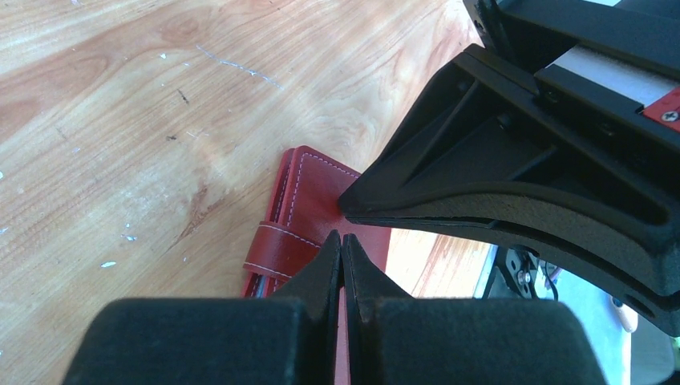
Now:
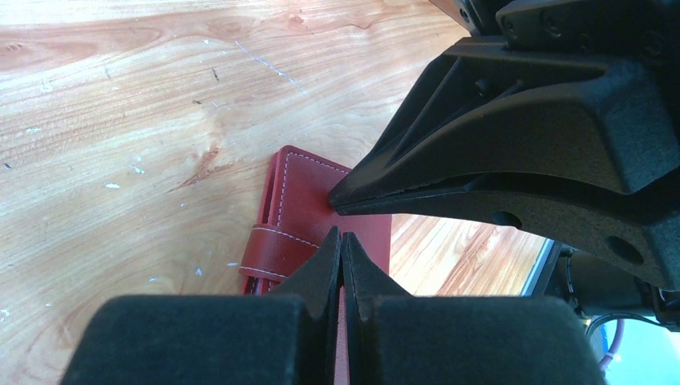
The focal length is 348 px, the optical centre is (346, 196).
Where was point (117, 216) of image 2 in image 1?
[123, 293]
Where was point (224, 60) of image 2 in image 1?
[189, 75]
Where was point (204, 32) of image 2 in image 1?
[157, 44]
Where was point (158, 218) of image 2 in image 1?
[165, 281]
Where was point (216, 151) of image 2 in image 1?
[205, 188]
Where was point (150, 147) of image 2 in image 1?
[135, 208]
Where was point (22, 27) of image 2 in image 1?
out of view
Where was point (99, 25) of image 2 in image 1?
[30, 70]
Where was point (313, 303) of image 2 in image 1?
on the gripper
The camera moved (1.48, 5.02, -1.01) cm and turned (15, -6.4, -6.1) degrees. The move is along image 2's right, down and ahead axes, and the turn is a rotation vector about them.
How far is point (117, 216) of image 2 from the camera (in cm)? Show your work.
Same point in image 1: (123, 293)
Lens distortion: small
Corrected for the turn = (123, 293) rotated by (-15, 6.4, 6.1) degrees = (141, 366)
Parallax in y = 366 - 216 = 150 px
Pixels from centre = 366 - 196 = 170 px
Depth = (focal length * move down - pixels from centre * move ahead) / parallax = (348 * 5.02 - 170 * (-1.01)) / 150 = (1746.96 - (-171.7)) / 150 = 1918.66 / 150 = 12.8 cm
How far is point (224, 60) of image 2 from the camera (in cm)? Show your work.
Same point in image 1: (189, 75)
Lens distortion: small
Corrected for the turn = (189, 75) rotated by (-15, 6.4, 6.1) degrees = (249, 161)
Parallax in y = 161 - 60 = 101 px
Pixels from centre = 161 - 196 = -35 px
Depth = (focal length * move down - pixels from centre * move ahead) / parallax = (348 * 5.02 - (-35) * (-1.01)) / 101 = (1746.96 - 35.35) / 101 = 1711.61 / 101 = 16.9 cm
